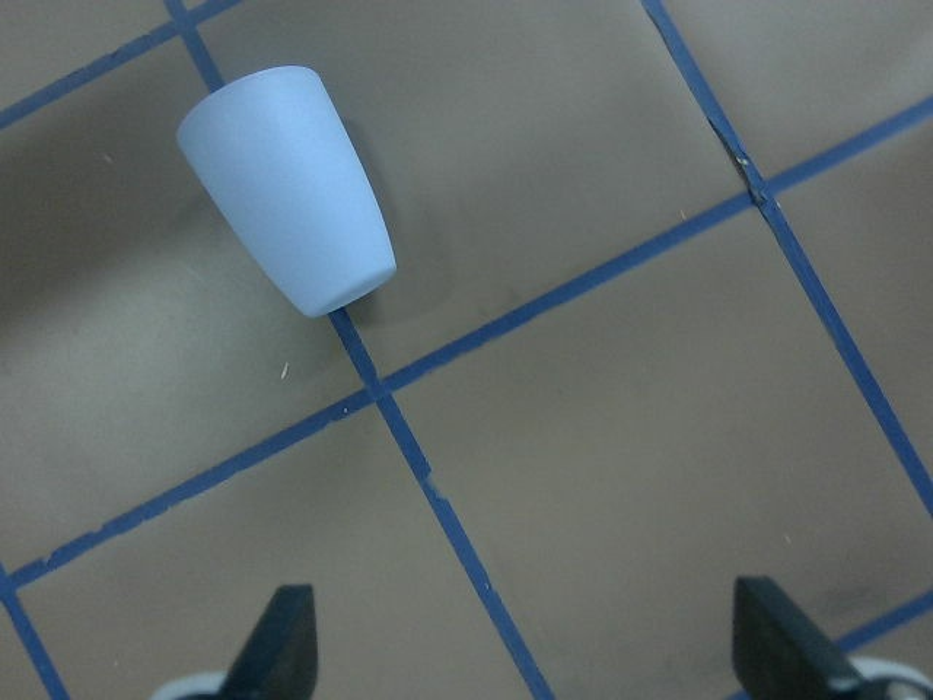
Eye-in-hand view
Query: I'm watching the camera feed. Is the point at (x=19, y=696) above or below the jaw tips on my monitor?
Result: below
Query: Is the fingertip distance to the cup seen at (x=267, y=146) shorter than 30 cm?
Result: yes
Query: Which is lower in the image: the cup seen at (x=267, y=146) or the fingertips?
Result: the fingertips
